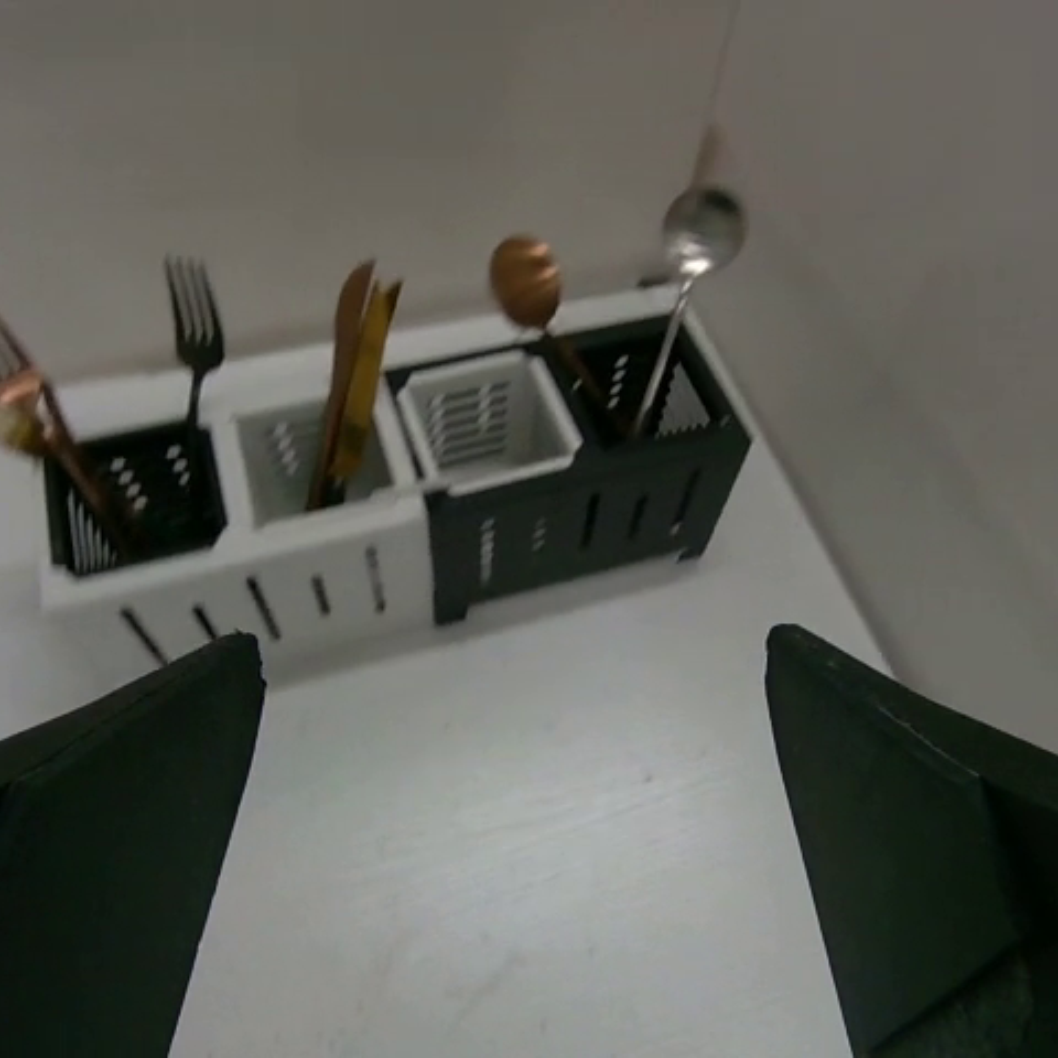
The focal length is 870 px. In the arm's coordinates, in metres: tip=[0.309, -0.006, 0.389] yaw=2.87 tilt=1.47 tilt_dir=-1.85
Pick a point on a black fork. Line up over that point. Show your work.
Black fork: pixel (192, 298)
Where the gripper would land: (497, 971)
Error right in the image ≈ -0.162 m
Error up in the image ≈ 0.280 m
Image right, in the arm's axes = (cos(yaw), sin(yaw)) = (cos(2.87), sin(2.87)) = (-0.963, 0.268)
Image up, in the arm's axes = (-sin(yaw), cos(yaw)) = (-0.268, -0.963)
Move = error right · image right + error up · image up = -0.162 · (-0.963, 0.268) + 0.280 · (-0.268, -0.963) = (0.081, -0.313) m
New position = tip + move = (0.309, -0.006) + (0.081, -0.313) = (0.390, -0.319) m
Distance to move = √(0.081² + (-0.313)²) = 0.323 m
Lined up to begin with (within 0.02 m)? 0.323 ≥ 0.02, so no
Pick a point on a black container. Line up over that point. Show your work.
Black container: pixel (638, 497)
Where the gripper would land: (497, 971)
Error right in the image ≈ 0.075 m
Error up in the image ≈ 0.236 m
Image right, in the arm's axes = (cos(yaw), sin(yaw)) = (cos(2.87), sin(2.87)) = (-0.963, 0.268)
Image up, in the arm's axes = (-sin(yaw), cos(yaw)) = (-0.268, -0.963)
Move = error right · image right + error up · image up = 0.075 · (-0.963, 0.268) + 0.236 · (-0.268, -0.963) = (-0.135, -0.207) m
New position = tip + move = (0.309, -0.006) + (-0.135, -0.207) = (0.174, -0.213) m
Distance to move = √((-0.135)² + (-0.207)²) = 0.247 m
Lined up to begin with (within 0.02 m)? 0.247 ≥ 0.02, so no
